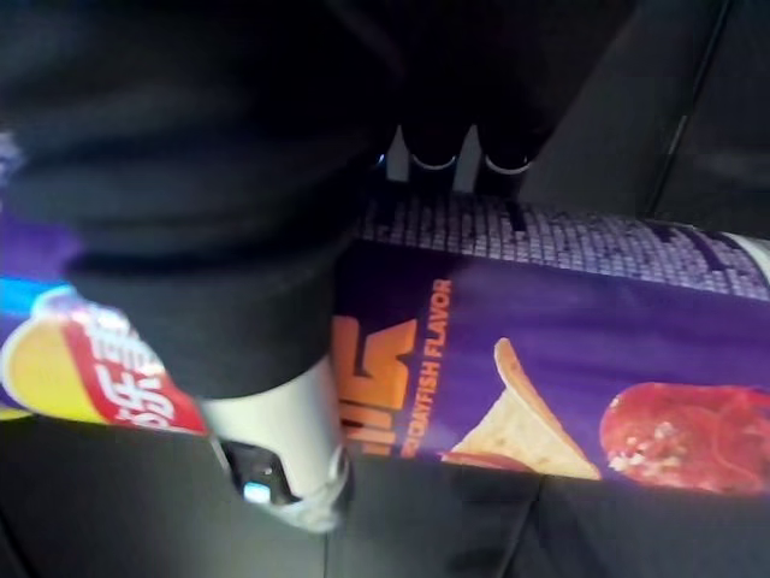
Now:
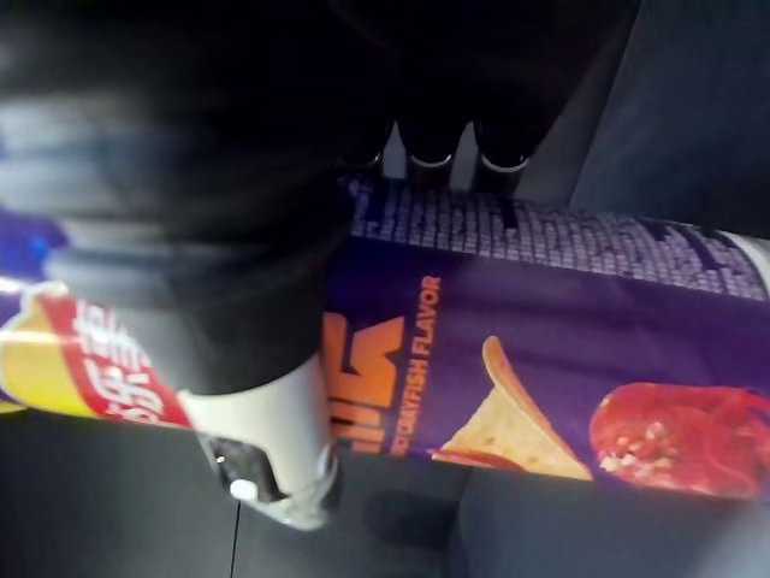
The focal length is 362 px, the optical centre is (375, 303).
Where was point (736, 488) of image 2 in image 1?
moved
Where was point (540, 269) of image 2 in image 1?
moved
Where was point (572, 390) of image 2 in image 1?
moved
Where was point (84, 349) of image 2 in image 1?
moved
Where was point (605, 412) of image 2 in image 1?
moved
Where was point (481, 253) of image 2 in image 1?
moved
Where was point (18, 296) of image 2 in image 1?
moved
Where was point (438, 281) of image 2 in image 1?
moved
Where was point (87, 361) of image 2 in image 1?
moved
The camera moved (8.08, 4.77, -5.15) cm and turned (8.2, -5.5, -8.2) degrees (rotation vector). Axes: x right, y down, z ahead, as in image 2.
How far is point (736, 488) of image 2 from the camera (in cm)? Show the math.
In image 1: it moved, so can't triangulate
Estimated depth ≈ 8.7 cm
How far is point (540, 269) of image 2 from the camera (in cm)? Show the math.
In image 1: it moved, so can't triangulate
Estimated depth ≈ 8.1 cm
